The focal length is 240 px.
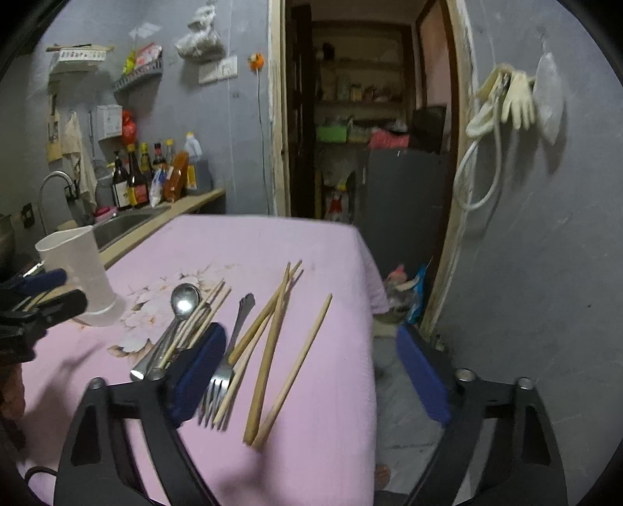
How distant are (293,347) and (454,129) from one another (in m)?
0.971

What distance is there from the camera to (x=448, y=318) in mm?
1030

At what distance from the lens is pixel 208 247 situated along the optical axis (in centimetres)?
41.4

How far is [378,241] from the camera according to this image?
128.1cm

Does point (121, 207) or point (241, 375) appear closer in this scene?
point (241, 375)

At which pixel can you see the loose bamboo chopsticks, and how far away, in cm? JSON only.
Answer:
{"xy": [273, 342], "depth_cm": 21.6}

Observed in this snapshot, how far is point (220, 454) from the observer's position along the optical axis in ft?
0.405

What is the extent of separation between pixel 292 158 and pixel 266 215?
260 millimetres

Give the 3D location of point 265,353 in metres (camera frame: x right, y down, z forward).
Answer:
(-0.039, 0.085, 0.204)

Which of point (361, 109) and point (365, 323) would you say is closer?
point (365, 323)

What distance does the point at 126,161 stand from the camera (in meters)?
0.748

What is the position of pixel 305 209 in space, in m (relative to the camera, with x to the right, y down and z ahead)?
(-0.024, -0.298, 1.409)

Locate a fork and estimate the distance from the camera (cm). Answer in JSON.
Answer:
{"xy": [225, 372], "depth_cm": 18.2}

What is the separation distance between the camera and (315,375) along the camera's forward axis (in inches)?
7.49

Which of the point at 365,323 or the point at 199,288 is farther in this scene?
the point at 199,288

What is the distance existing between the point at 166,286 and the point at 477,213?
98.5 cm

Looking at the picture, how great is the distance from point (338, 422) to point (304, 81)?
1.831 meters

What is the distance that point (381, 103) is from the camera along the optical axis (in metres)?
1.641

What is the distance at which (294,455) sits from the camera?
0.127 meters
